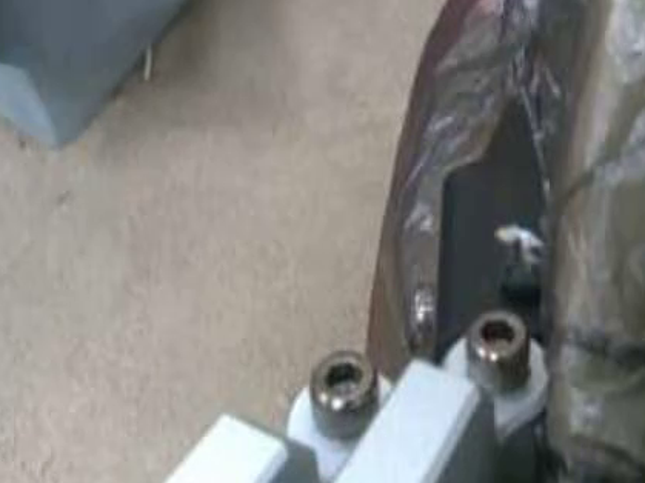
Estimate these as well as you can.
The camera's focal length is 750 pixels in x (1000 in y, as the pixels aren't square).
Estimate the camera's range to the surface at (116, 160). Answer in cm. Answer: 56.8
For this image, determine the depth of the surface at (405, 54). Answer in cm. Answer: 58.9
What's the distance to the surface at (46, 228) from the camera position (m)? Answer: 0.548
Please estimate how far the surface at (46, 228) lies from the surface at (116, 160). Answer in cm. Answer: 5.6
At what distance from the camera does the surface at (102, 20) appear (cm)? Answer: 44.7
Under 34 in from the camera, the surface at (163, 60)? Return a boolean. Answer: true
